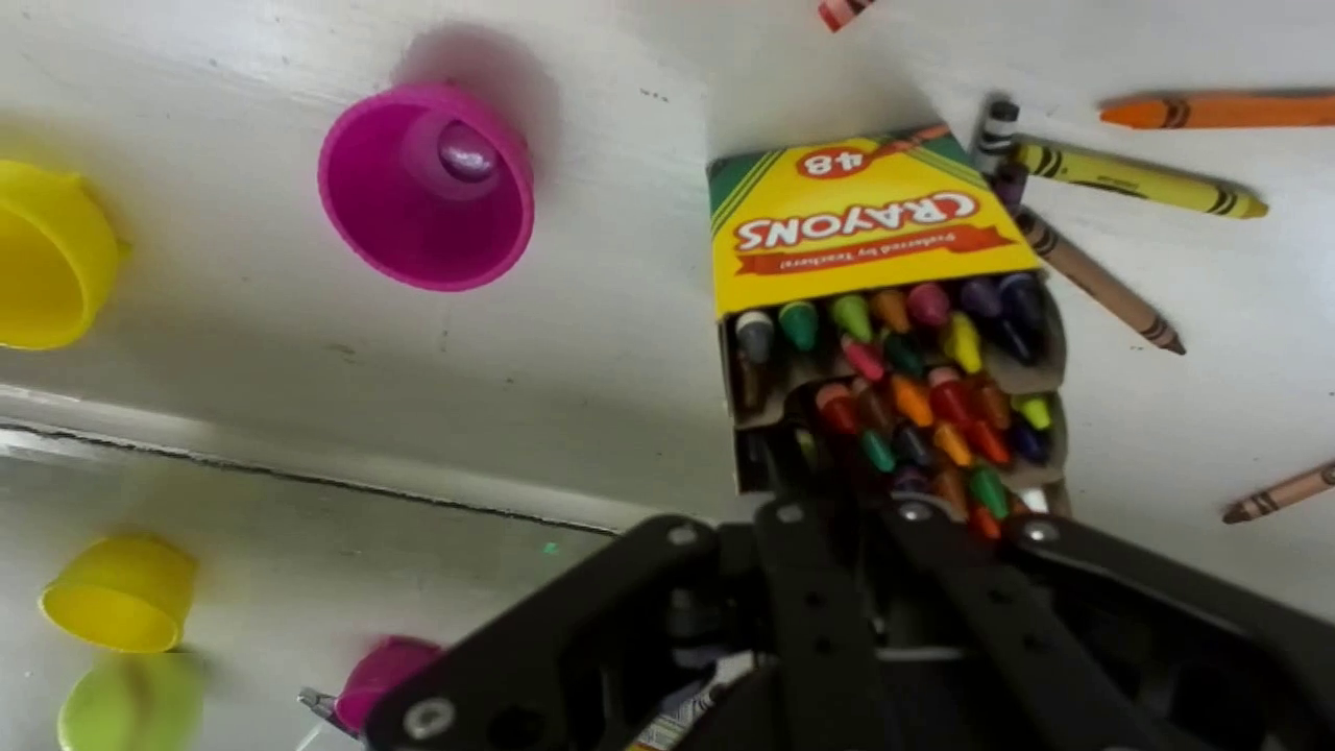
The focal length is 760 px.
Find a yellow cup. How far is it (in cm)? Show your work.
Pixel: (47, 255)
Edges: (64, 171), (64, 345)
Span in pixels = 345 − 171 = 174 px
Physical span ≈ 5.5 cm
Depth = focal length × physical span / span in pixels = 760 × 5.5 / 174 = 24.0 cm
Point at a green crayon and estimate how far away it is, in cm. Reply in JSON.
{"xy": [989, 490], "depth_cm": 17.2}
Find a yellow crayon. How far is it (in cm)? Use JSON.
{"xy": [1142, 184], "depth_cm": 23.6}
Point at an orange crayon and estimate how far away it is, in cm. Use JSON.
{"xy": [1220, 112], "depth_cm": 22.3}
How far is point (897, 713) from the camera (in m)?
0.079
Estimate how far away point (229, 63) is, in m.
0.224
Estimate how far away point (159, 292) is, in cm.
27.3
